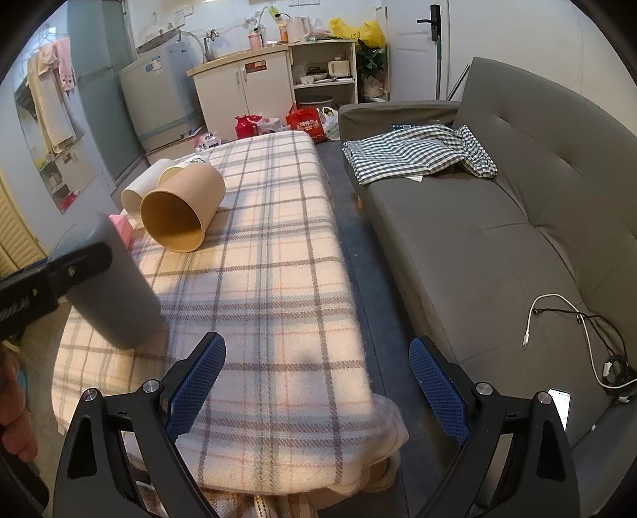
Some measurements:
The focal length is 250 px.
[request] Distance of the surface at 192,381 from camera < 1.3 in?
1: No 2: Yes
[reply] 1
[request] Distance of the surface at 344,116 from camera < 60 in?
1: Yes 2: No
[reply] 1
[request] Distance of the surface at 399,88 from camera < 100 in?
1: Yes 2: No
[reply] 1
[request] Distance of the surface at 278,417 from camera < 3 in?
1: No 2: Yes
[reply] 1
